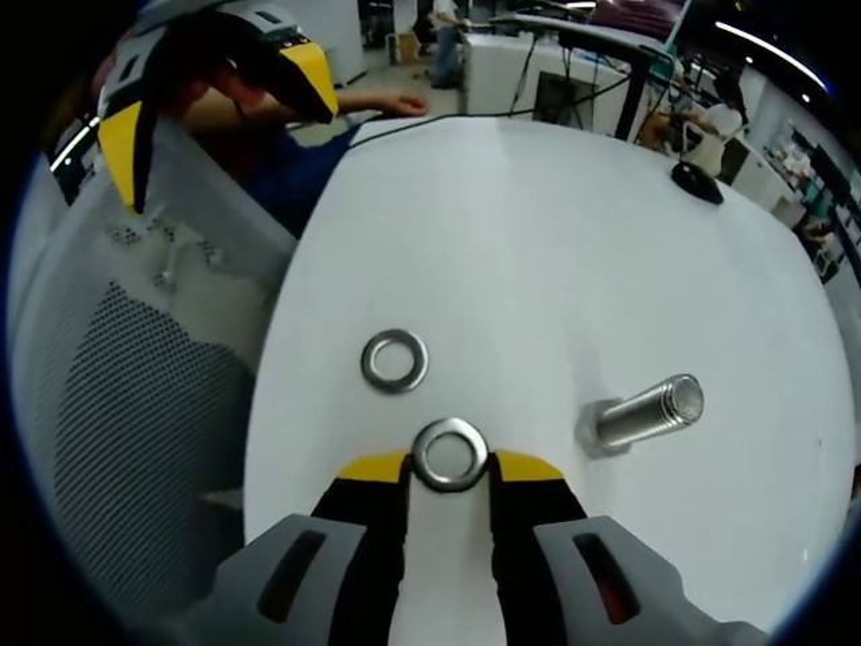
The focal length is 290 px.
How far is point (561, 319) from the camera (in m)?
0.16
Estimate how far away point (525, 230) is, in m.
0.19
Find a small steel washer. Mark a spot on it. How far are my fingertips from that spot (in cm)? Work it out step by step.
Where the fingertips would meet: pixel (449, 458), depth ~ 12.5 cm
Small steel washer: pixel (393, 386), depth ~ 14.0 cm
Forward = object depth - fingertip depth = 14.0 - 12.5 = 1.5 cm
Right of the fingertips ~ -2.8 cm
Down from the fingertips ~ -3.2 cm
Distance = sqrt(forward**2 + right**2 + down**2) = sqrt(1.5**2 + (-2.8)**2 + (-3.2)**2) = 4.5 cm
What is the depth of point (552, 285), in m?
0.17
